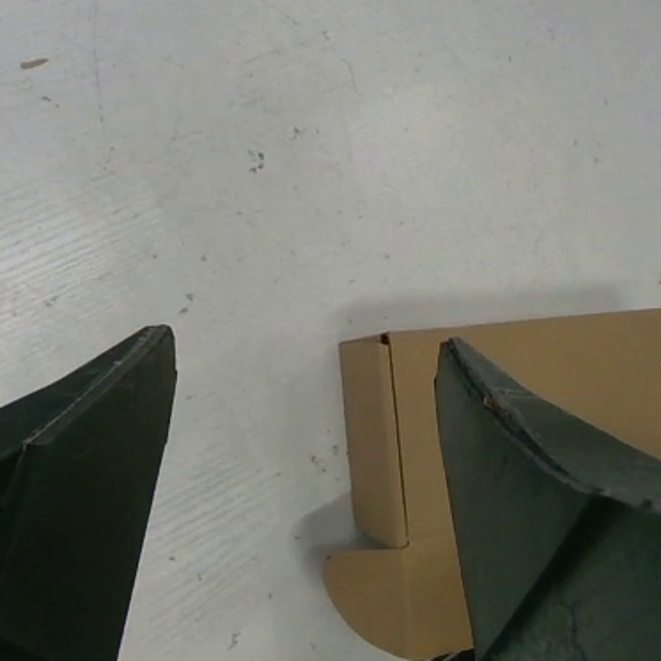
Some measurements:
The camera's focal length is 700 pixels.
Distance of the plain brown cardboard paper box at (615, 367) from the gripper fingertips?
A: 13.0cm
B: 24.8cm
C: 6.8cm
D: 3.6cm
B
